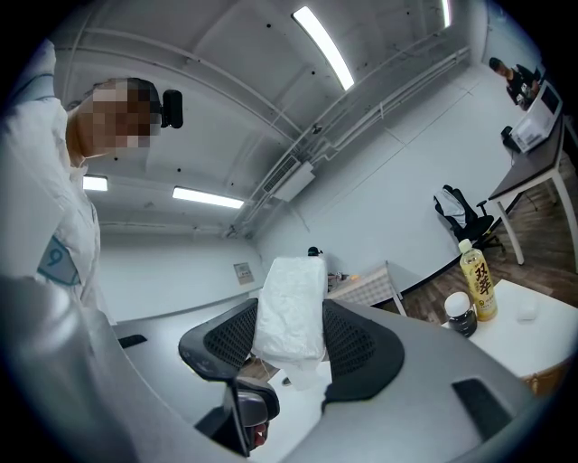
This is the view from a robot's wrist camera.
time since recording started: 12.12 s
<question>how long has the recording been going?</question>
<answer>it's been going for 12.12 s.</answer>
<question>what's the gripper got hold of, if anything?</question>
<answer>it's holding a white, plastic-looking pack between its black fingers.</answer>
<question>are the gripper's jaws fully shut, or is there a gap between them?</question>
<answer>there's a gap between them, so they're partly open.</answer>
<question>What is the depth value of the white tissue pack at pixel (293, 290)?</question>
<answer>0.10 m</answer>
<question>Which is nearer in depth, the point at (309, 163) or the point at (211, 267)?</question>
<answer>the point at (309, 163)</answer>
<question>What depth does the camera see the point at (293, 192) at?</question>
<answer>2.76 m</answer>
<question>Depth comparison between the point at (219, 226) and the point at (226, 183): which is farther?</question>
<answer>the point at (219, 226)</answer>
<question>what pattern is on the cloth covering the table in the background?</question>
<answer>checkered</answer>
